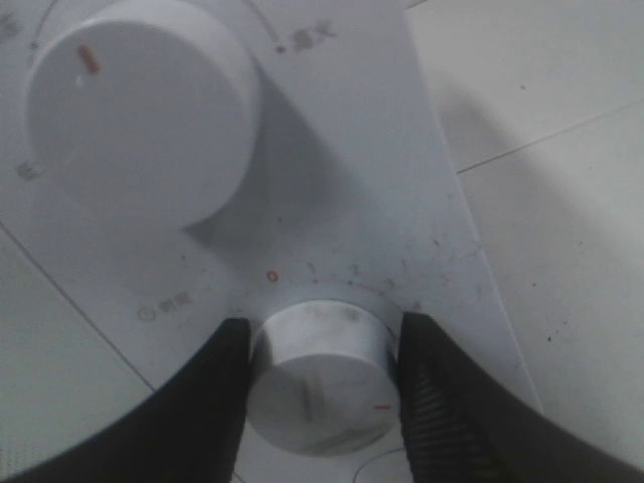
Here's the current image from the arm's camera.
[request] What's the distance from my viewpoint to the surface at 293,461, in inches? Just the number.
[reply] 6.0
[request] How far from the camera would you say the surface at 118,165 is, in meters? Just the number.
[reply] 0.084
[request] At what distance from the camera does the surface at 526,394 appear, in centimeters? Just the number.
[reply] 14.2
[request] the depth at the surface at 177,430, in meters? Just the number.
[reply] 0.072
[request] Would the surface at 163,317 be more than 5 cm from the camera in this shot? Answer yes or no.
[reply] Yes
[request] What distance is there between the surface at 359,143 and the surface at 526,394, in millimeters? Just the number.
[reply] 91
